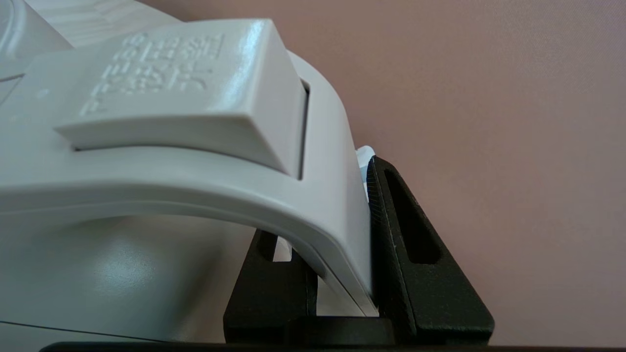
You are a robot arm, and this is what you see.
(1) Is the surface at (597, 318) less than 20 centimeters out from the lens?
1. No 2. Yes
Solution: 1.
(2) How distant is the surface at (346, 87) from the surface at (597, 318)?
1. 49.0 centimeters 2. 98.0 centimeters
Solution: 1.
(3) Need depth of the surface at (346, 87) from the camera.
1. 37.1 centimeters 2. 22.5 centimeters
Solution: 1.
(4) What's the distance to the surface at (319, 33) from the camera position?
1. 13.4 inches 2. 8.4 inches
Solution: 1.
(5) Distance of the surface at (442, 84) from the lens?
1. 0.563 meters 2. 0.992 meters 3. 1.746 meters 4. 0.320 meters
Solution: 4.
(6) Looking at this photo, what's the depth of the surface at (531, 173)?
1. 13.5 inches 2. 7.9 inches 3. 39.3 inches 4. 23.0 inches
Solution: 1.
